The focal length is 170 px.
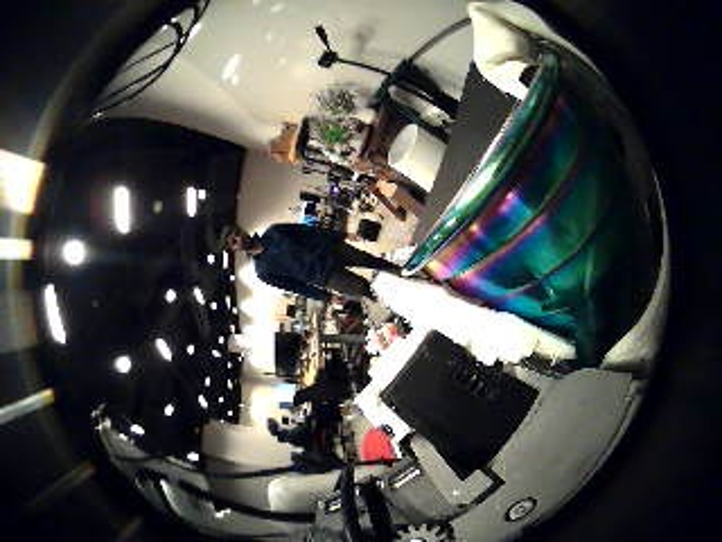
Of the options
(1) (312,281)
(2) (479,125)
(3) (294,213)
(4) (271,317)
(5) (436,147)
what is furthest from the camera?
(4) (271,317)

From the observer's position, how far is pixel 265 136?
7.401 ft

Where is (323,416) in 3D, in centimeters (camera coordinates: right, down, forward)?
(-79.7, 324.6, 296.7)

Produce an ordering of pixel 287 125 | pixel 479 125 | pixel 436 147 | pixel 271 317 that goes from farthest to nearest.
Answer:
1. pixel 271 317
2. pixel 287 125
3. pixel 436 147
4. pixel 479 125

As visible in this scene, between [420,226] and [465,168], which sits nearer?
[465,168]

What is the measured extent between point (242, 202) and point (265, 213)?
79.2cm

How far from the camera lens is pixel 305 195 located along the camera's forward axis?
4271mm

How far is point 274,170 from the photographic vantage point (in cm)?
416.6

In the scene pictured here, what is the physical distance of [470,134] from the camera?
35.1 centimetres

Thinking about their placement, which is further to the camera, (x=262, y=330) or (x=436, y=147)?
(x=262, y=330)

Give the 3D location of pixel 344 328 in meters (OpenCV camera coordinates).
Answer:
(-0.312, 1.172, 3.171)

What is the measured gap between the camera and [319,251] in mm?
1319

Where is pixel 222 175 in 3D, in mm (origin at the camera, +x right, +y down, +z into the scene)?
(-3440, -2275, 3261)

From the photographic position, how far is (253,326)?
20.607ft

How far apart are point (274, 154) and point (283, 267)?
151.1cm

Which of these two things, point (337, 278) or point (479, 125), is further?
point (337, 278)

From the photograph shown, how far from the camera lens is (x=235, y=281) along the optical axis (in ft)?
18.135

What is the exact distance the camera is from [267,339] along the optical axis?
251.84 inches

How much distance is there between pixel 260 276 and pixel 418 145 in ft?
4.669

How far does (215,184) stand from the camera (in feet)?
10.238

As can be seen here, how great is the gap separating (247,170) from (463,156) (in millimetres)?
5579

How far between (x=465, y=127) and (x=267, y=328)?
7.896 metres

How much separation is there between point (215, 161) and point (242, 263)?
11.391 ft
